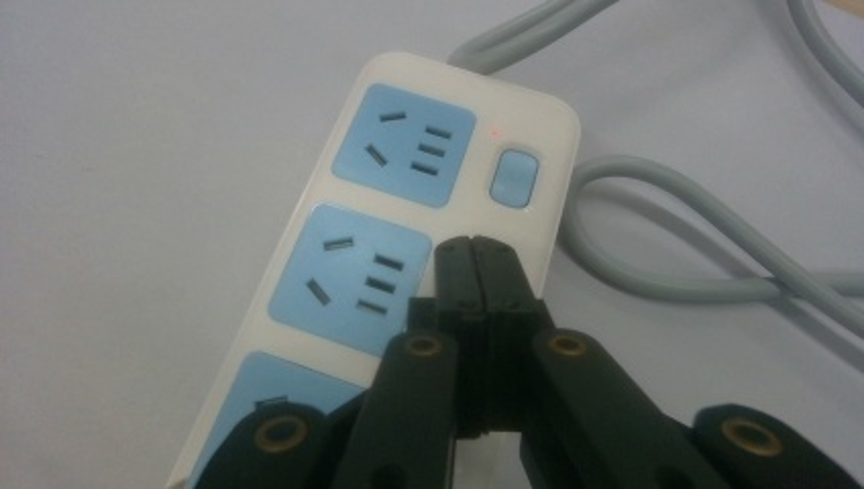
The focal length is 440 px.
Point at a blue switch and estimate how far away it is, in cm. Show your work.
Location: (514, 176)
Edges: (496, 173), (532, 184)
Apparent span = sqrt((532 - 496)^2 + (184 - 173)^2) = 38 px
Actual span ≈ 1.0 cm
Distance = focal length * actual span / apparent span = 440 * 1.0 / 38 = 11.6 cm
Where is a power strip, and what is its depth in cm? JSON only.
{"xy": [306, 245], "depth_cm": 11.7}
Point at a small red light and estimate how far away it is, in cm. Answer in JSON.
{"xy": [494, 131], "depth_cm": 13.1}
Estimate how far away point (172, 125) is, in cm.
16.0
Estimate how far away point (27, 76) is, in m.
0.16
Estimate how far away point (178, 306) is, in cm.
14.0
